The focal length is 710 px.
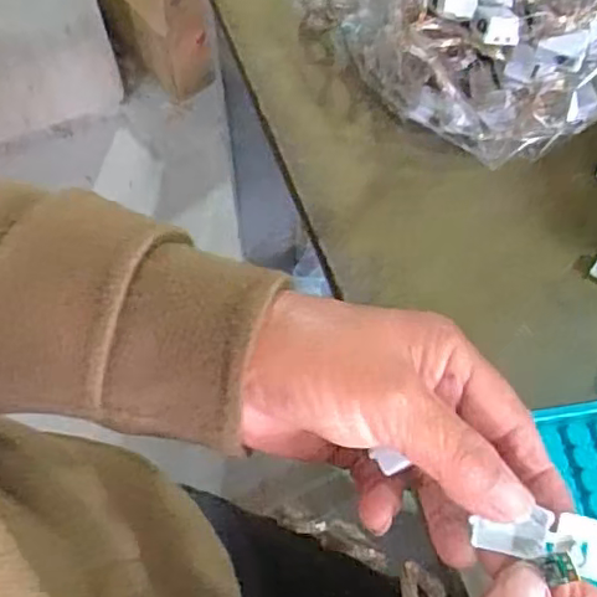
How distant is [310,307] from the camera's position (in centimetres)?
24.7

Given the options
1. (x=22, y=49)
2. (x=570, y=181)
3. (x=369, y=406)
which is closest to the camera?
(x=369, y=406)

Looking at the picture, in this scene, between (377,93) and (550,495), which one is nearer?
(550,495)

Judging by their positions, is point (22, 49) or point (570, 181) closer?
point (570, 181)

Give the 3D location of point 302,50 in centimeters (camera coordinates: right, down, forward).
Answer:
(0.3, -16.2, 46.7)

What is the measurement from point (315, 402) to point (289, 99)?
0.892ft

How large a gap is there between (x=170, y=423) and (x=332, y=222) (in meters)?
0.185

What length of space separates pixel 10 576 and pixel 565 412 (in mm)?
258

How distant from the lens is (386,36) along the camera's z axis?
43.3cm

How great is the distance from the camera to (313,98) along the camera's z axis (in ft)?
1.488

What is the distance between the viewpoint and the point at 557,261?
0.396 meters

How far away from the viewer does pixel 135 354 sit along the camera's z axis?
24.7 cm

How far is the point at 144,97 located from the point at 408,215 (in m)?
1.048

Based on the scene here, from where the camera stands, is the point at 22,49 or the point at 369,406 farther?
the point at 22,49

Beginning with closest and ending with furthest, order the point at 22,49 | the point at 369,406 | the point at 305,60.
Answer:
the point at 369,406
the point at 305,60
the point at 22,49

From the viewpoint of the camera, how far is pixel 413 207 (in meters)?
0.412

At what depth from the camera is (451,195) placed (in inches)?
16.32

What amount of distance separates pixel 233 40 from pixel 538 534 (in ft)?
1.219

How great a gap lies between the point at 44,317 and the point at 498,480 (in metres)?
0.165

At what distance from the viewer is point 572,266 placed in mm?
396

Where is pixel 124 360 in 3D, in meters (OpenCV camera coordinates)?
(-0.061, 0.022, 0.249)

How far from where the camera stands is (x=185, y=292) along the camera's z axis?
0.805 feet

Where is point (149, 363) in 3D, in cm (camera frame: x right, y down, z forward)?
(-5.2, 2.2, 24.7)
